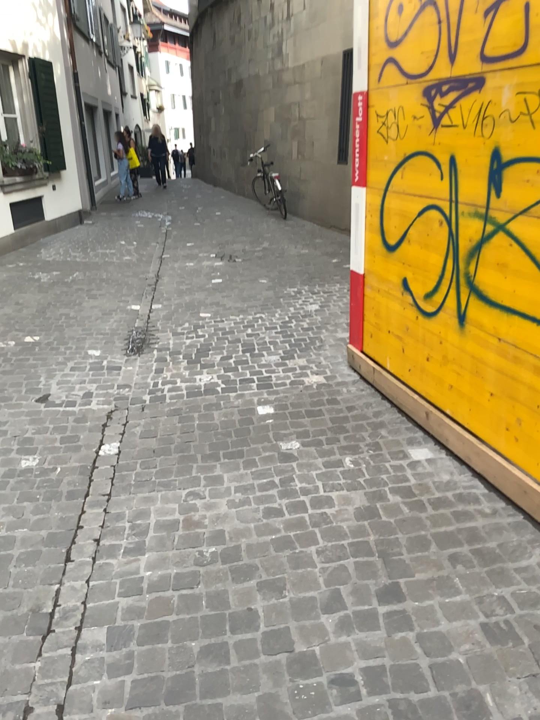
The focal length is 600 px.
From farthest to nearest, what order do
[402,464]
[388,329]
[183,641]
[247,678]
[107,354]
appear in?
1. [107,354]
2. [388,329]
3. [402,464]
4. [183,641]
5. [247,678]

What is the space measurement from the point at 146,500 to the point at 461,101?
2148 mm

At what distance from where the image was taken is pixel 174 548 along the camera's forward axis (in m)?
2.32

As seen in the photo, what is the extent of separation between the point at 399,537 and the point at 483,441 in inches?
25.5

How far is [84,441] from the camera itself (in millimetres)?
3125

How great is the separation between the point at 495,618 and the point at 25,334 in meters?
3.94

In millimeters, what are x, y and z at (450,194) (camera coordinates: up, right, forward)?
(686, 787, 2588)

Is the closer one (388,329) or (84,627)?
(84,627)

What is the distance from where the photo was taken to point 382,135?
3125 mm

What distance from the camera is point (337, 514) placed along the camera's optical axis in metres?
2.44

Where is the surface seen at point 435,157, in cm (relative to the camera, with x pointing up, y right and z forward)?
(86, 74, 265)

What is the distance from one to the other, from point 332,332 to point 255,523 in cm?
236

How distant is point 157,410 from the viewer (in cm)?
346

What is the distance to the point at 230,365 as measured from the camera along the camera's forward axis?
4.03 meters

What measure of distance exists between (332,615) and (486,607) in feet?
1.65

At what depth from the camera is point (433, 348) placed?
9.66 feet

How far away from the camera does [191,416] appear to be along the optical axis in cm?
338

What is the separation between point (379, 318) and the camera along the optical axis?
11.4 ft

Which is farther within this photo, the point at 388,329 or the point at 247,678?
the point at 388,329

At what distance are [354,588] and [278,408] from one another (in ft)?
4.77

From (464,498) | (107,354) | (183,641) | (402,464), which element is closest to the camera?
(183,641)

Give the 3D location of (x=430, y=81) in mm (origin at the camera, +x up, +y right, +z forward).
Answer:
(1189, 710, 2621)

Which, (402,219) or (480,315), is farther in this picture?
(402,219)
